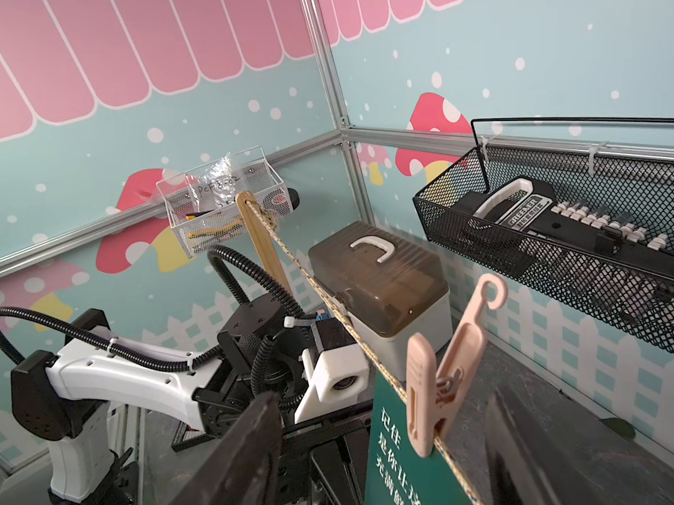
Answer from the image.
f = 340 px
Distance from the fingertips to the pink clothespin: 4.5 centimeters.
